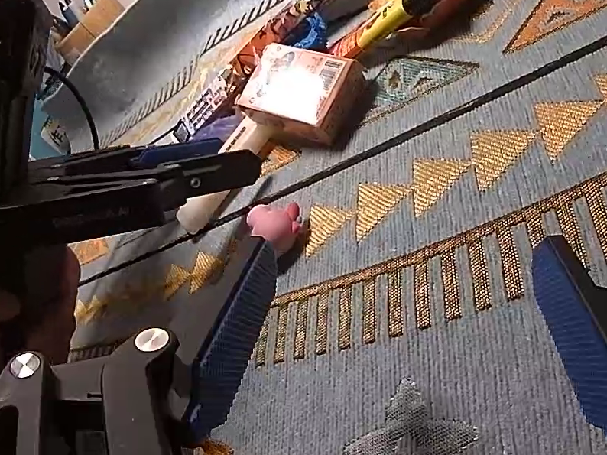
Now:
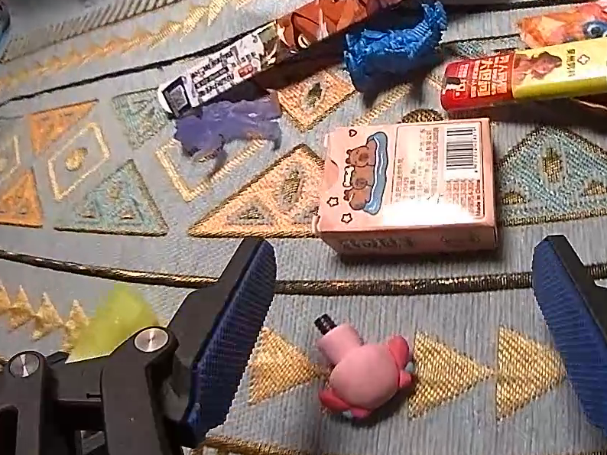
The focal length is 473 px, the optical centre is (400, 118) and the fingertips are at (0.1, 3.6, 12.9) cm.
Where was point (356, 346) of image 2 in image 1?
[265, 213]
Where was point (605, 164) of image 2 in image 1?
[429, 65]
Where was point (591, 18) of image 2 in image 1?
out of view
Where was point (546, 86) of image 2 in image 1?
[372, 32]
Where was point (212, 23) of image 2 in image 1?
[202, 86]
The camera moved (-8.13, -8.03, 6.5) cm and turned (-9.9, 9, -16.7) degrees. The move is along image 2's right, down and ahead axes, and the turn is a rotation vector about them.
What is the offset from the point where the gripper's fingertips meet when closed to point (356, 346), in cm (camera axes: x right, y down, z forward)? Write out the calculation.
In image 1: (265, 213)
Lens distortion: large, but it mostly cancels out here
Corrected for the turn = (265, 213) rotated by (9.9, -9, 16.7) degrees = (172, 79)
Parallax in y = 79 - 346 = -267 px
Pixels from centre = 79 - 118 = -39 px
Depth = (focal length * move down - pixels from centre * move ahead) / parallax = (473 * (-8.03) - (-39) * 6.5) / (-267) = (-3798.19 - (-253.5)) / (-267) = -3544.69 / (-267) = 13.3 cm
Right of the camera ~ -1.3 cm
Down from the camera ~ 7.0 cm
From the fingertips = (right, down, depth) - fingertips = (-1.3, 7.0, 13.3) - (0.1, 3.6, 12.9) = (-1.4, 3.4, 0.4) cm
Between the fingers? no
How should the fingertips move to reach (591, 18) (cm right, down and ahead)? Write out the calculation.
In image 1: out of view, so can't triangulate
Depth ~ 17.0 cm
Right of the camera ~ 7.4 cm
Down from the camera ~ -3.9 cm
From the fingertips = (right, down, depth) - fingertips = (7.4, -3.9, 17.0) - (0.1, 3.6, 12.9) = (7.3, -7.5, 4.1) cm
Between the fingers? no
